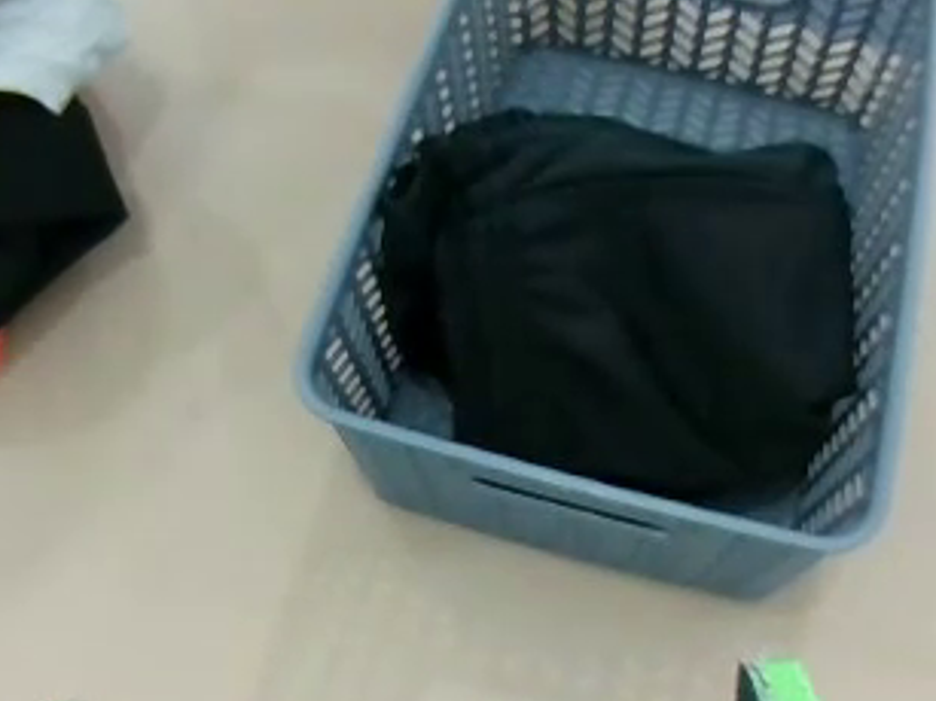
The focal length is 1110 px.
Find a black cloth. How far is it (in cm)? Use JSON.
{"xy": [626, 297], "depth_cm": 42.9}
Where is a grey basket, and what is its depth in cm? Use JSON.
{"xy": [687, 19], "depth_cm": 55.6}
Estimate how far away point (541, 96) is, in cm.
59.2
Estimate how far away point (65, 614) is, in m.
0.50
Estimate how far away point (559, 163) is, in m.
0.42
